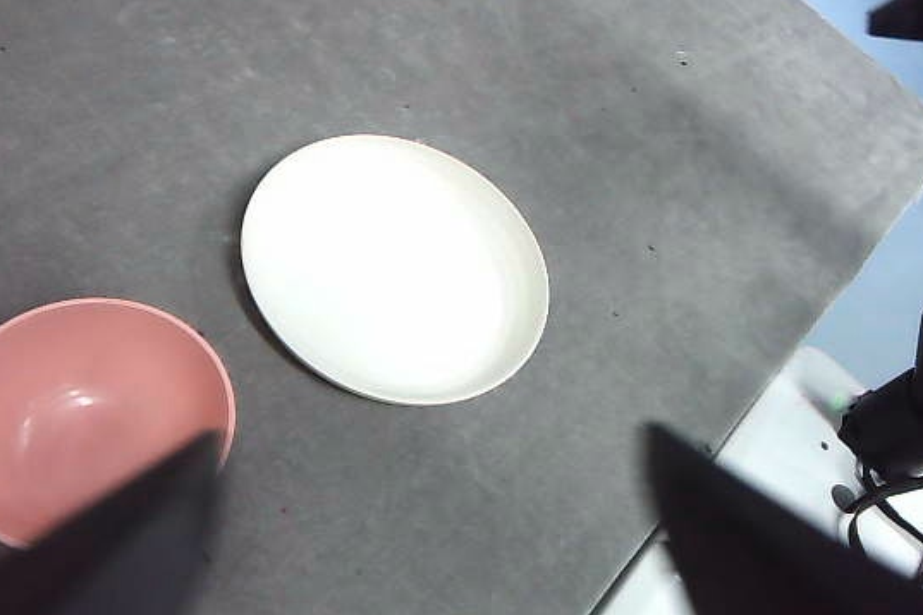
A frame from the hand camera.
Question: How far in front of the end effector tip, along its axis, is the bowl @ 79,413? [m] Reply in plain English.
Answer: The fingertips would draw even with the bowl @ 79,413 after a forward move of 0.24 m.

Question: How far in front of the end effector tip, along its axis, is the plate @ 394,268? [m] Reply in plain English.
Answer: The fingertips would draw even with the plate @ 394,268 after a forward move of 0.37 m.

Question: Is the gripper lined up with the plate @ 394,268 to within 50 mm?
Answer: no

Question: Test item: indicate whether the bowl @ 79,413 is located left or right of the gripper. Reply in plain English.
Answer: With respect to the fingers, the bowl @ 79,413 is located on the left.

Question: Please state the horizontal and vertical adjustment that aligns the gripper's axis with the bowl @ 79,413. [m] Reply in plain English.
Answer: Aligning the claw with the bowl @ 79,413 in the gripper frame takes 0.18 m to the left and 0.14 m down.

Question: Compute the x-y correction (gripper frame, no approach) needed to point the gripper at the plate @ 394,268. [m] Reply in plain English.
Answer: In the gripper's frame, pointing the fingers straight at the plate @ 394,268 calls for a shift of 0.03 m to the left and 0.11 m down.

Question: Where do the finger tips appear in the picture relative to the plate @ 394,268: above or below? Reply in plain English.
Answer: The finger tips appear below the plate @ 394,268 in the picture.

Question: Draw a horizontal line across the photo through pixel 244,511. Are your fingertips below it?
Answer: No.

